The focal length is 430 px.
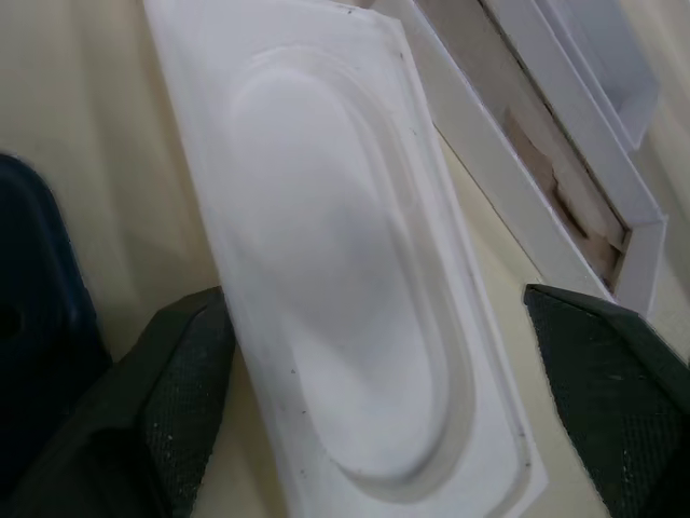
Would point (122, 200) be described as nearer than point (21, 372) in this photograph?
No

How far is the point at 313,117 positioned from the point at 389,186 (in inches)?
1.24

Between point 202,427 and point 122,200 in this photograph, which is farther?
point 122,200

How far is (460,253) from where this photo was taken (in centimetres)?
14.5

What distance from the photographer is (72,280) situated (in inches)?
3.01

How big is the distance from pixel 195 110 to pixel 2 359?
67mm

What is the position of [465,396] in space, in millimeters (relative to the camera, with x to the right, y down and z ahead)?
(36, 41, 130)

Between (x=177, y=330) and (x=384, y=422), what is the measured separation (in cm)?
6.4

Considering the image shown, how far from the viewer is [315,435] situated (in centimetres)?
9.6

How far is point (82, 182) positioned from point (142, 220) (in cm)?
1.5

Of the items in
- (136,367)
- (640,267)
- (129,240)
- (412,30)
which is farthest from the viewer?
(640,267)

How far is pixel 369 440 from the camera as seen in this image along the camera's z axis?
0.106 m

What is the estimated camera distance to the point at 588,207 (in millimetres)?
226

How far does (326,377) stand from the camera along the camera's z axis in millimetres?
103

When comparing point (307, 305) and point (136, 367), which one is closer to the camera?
point (136, 367)

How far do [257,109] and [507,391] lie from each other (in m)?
0.117

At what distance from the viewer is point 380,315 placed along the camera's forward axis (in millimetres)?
122

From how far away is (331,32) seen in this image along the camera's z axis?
0.135 metres

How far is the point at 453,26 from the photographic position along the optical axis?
0.186 m

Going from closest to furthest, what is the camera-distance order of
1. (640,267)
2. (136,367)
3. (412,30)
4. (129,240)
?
(136,367), (129,240), (412,30), (640,267)

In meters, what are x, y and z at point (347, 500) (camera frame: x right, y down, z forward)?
(0.000, 0.054, 0.095)

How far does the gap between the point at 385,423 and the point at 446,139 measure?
0.110m

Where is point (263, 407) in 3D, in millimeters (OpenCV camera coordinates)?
(-18, 32, 92)
